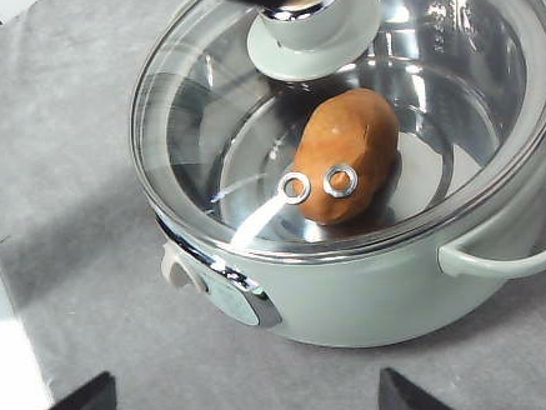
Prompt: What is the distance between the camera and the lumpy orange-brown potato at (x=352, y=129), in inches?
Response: 13.3 in

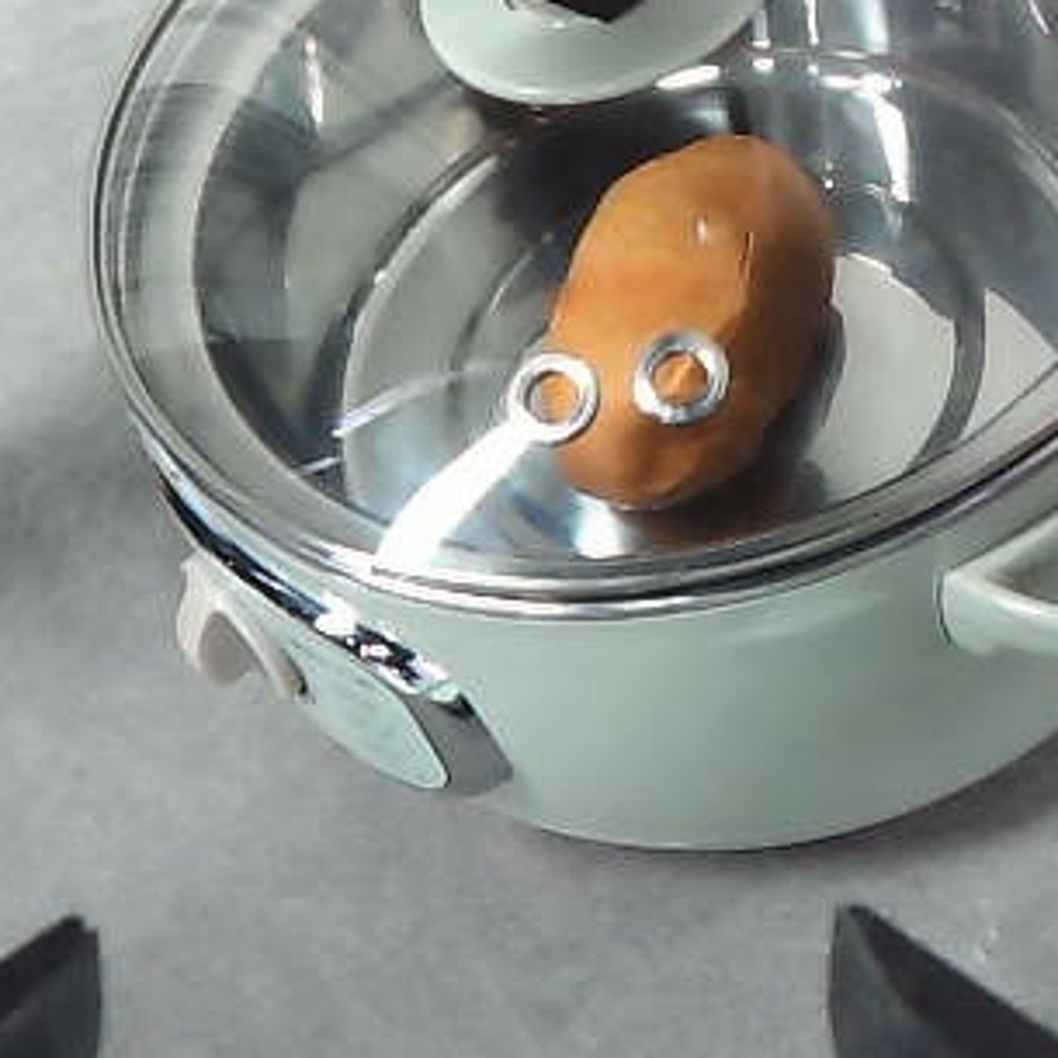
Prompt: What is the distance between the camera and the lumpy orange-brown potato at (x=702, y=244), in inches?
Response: 13.4 in

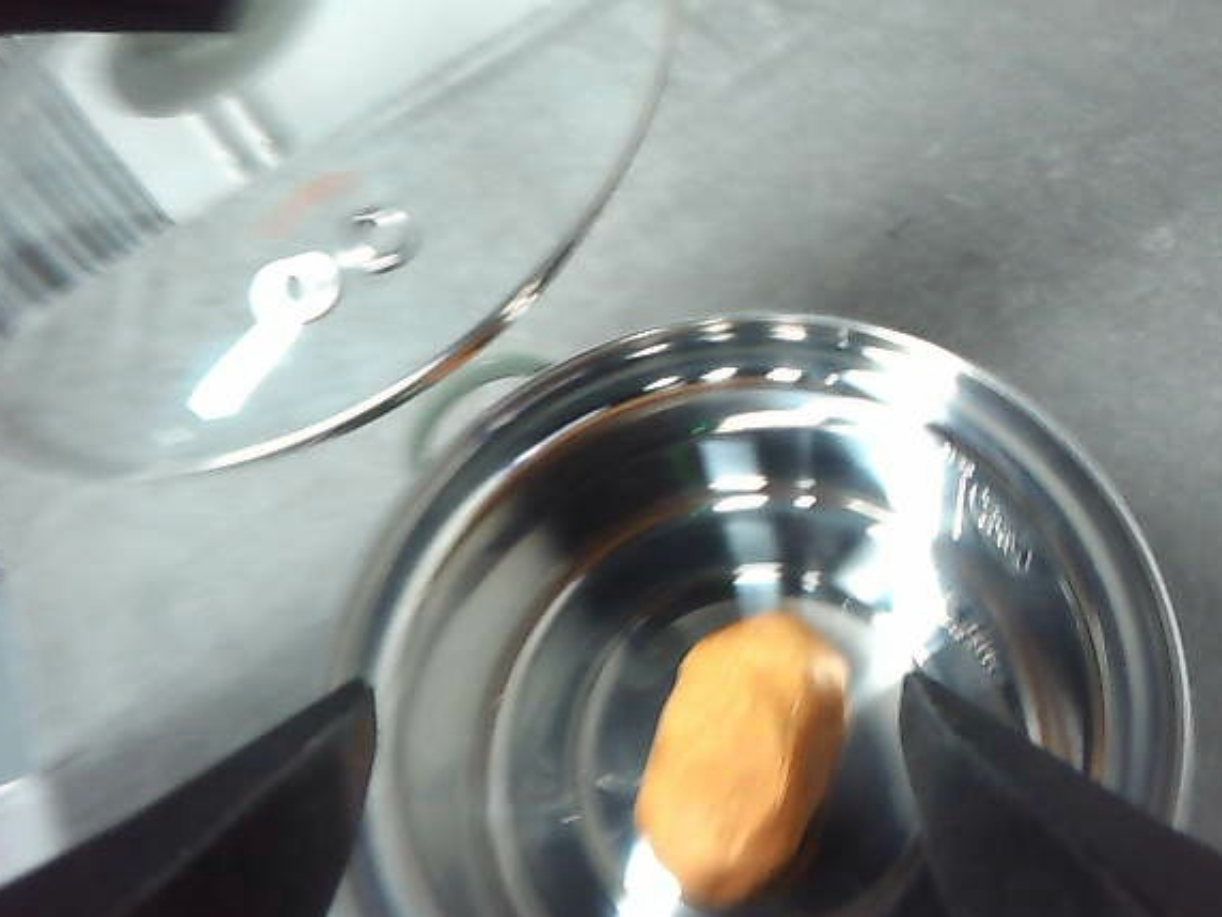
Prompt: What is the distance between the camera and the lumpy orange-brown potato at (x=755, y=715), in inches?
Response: 11.4 in

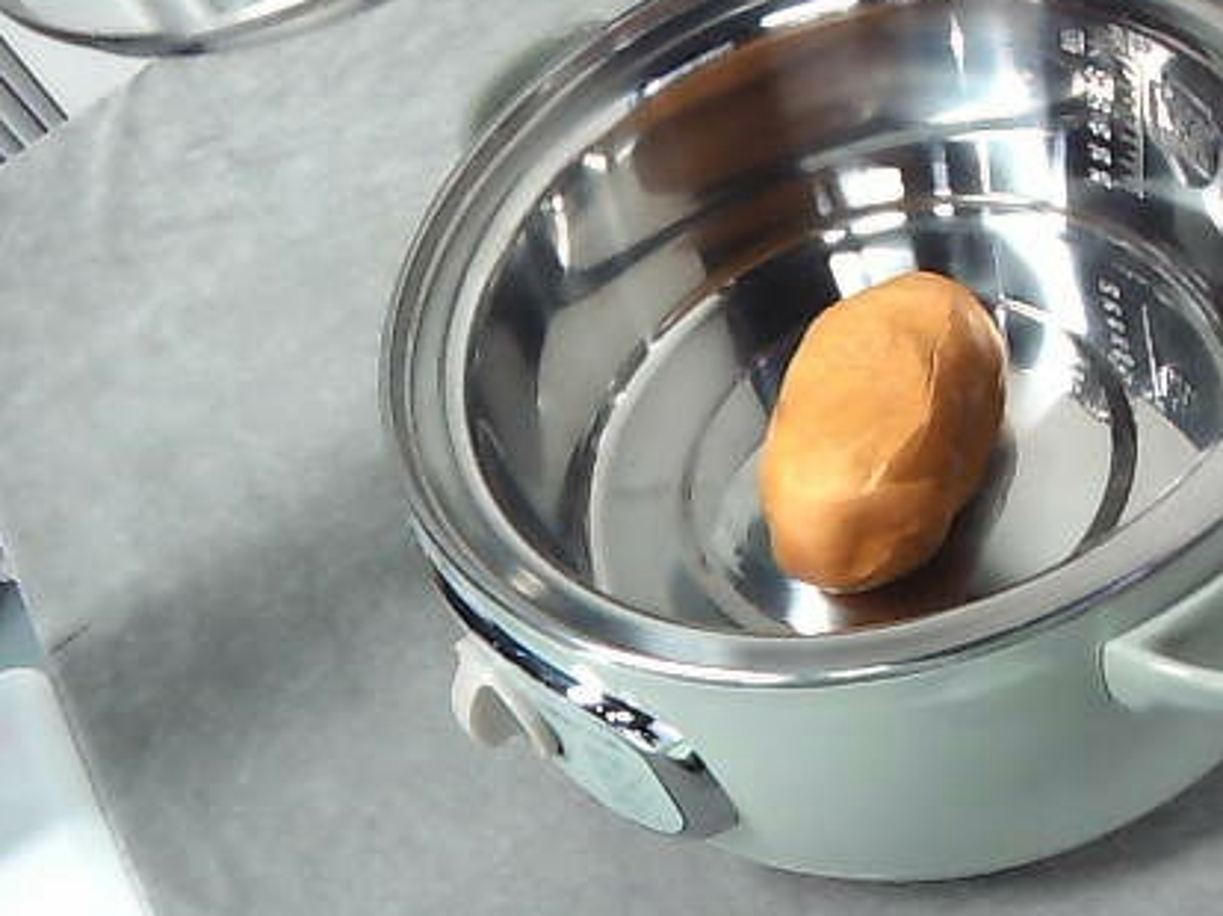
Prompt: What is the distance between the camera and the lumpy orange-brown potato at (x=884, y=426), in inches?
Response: 13.1 in

